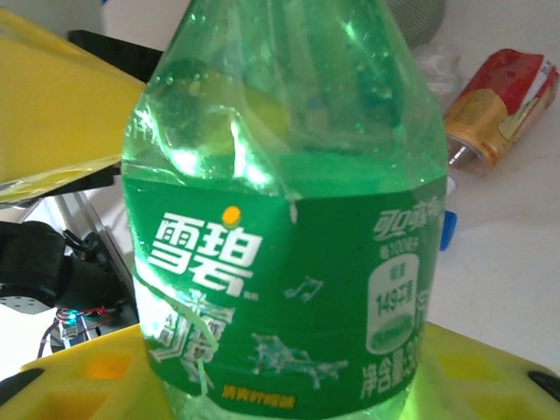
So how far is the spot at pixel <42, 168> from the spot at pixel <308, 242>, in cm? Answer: 6.8 cm
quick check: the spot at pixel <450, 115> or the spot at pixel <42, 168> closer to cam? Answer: The spot at pixel <42, 168>
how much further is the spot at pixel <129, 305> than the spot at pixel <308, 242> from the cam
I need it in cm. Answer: 37.6 cm
